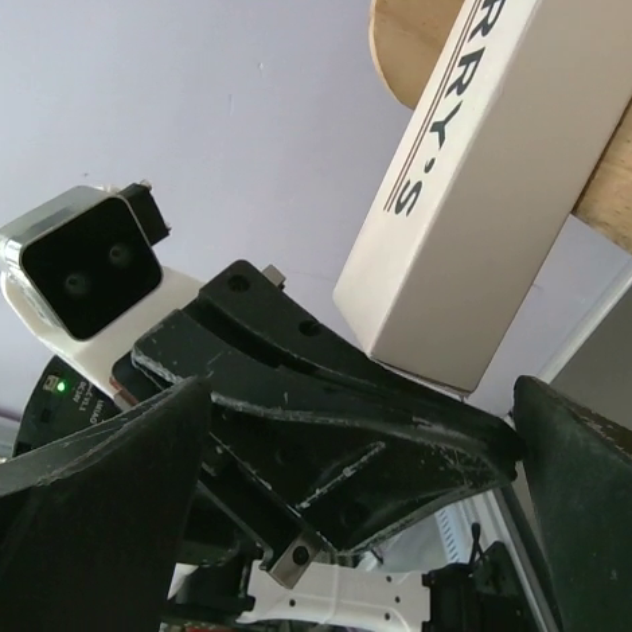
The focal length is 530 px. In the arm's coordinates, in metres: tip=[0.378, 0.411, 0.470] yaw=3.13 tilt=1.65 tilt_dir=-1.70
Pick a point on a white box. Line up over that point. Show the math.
White box: pixel (541, 66)
Going straight down, the gripper lands at: (370, 388)
Error right in the picture ~ 0.088 m
Error up in the picture ~ 0.027 m
Picture right, in the arm's axes = (cos(yaw), sin(yaw)) = (cos(3.13), sin(3.13)) = (-1.000, 0.012)
Picture up, in the arm's axes = (-sin(yaw), cos(yaw)) = (-0.012, -1.000)
Move = error right * picture right + error up * picture up = 0.088 * (-1.000, 0.012) + 0.027 * (-0.012, -1.000) = (-0.088, -0.026) m
New position = tip + move = (0.378, 0.411) + (-0.088, -0.026) = (0.290, 0.385) m
Length of the move = sqrt((-0.088)**2 + (-0.026)**2) = 0.092 m
Lined up to begin with (within 0.02 m)? 0.092 >= 0.02, so no
